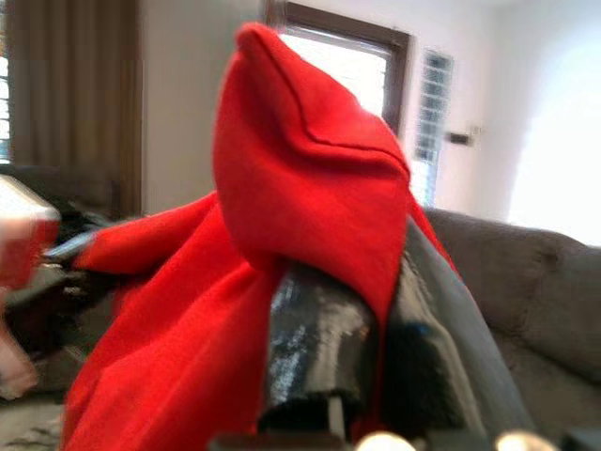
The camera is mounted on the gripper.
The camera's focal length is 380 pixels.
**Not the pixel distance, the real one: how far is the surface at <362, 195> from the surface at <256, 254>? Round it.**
Approximately 2 centimetres.

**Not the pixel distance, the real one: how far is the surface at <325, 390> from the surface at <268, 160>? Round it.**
Approximately 4 centimetres.

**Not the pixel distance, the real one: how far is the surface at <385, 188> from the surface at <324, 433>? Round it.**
Approximately 4 centimetres.

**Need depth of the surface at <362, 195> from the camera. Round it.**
Estimated at 6 centimetres.

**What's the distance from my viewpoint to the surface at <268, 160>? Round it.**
Around 6 centimetres.

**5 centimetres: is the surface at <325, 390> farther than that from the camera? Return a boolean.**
true

